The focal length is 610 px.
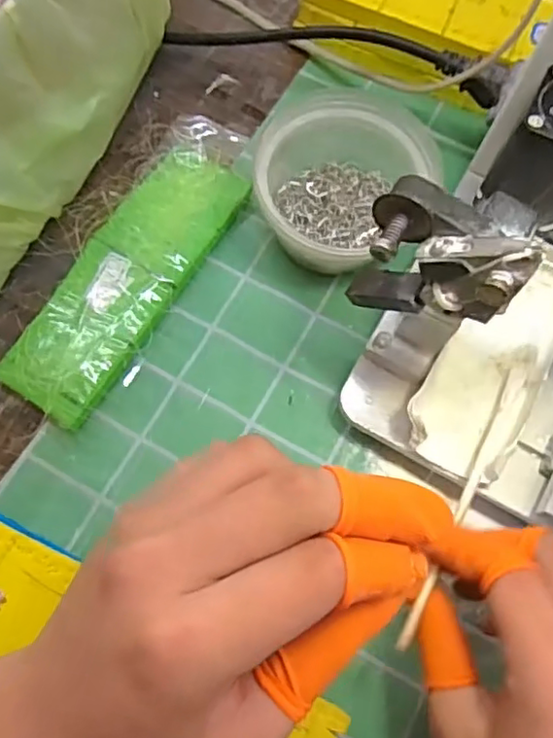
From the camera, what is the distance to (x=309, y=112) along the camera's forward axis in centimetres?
35.4

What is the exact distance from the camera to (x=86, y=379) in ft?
1.072

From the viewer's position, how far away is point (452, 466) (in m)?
0.314

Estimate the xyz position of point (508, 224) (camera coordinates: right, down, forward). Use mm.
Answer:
(88, -54, 244)

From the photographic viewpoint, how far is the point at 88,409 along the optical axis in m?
0.324

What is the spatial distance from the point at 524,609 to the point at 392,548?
73 mm

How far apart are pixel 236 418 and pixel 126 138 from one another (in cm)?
20.1

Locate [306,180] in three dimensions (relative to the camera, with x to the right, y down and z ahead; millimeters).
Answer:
(17, -110, 372)

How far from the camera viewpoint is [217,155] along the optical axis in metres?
0.377

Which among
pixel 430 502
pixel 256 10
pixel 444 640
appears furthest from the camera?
pixel 256 10

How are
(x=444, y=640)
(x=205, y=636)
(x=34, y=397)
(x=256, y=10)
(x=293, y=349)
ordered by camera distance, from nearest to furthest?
1. (x=205, y=636)
2. (x=444, y=640)
3. (x=34, y=397)
4. (x=293, y=349)
5. (x=256, y=10)

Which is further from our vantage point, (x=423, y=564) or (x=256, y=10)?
(x=256, y=10)

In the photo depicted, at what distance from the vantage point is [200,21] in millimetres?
436

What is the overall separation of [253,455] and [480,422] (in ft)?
0.580

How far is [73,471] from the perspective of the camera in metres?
0.316

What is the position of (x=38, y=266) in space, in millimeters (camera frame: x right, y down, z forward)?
(-141, -60, 359)

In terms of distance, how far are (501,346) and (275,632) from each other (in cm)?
23.7

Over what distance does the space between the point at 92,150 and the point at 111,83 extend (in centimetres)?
3.7

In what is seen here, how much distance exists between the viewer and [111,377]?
1.088 feet

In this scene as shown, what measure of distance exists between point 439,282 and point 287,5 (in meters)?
0.307

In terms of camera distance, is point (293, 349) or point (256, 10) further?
point (256, 10)

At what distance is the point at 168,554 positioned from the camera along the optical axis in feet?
0.531

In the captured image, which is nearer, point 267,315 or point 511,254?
point 511,254
